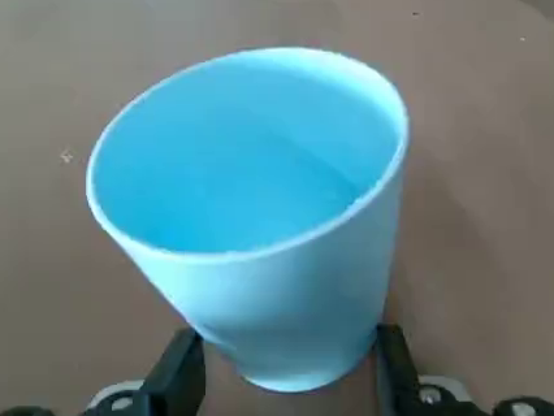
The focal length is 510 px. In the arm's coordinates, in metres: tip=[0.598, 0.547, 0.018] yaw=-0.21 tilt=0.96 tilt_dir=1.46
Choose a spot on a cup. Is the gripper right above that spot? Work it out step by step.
Cup: at (256, 207)
Going straight down, the gripper lands at: (301, 363)
Error right in the image ≈ -0.005 m
Error up in the image ≈ 0.027 m
Image right, in the arm's axes = (cos(yaw), sin(yaw)) = (cos(-0.21), sin(-0.21)) = (0.978, -0.208)
Image up, in the arm's axes = (-sin(yaw), cos(yaw)) = (0.208, 0.978)
Move = error right * image right + error up * image up = -0.005 * (0.978, -0.208) + 0.027 * (0.208, 0.978) = (0.001, 0.027) m
Goal = tip + move = (0.598, 0.547) + (0.001, 0.027) = (0.599, 0.574) m
Distance to move = sqrt(0.001^2 + 0.027^2) = 0.027 m
Lined up (within 0.02 m)? 0.027 >= 0.02, so no
